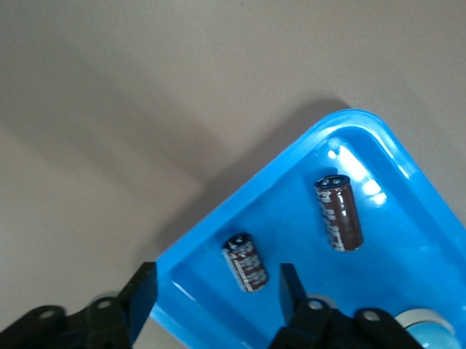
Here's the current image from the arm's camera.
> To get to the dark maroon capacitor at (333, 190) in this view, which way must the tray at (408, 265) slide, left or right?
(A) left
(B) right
A
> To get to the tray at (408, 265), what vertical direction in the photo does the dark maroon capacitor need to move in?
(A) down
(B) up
A
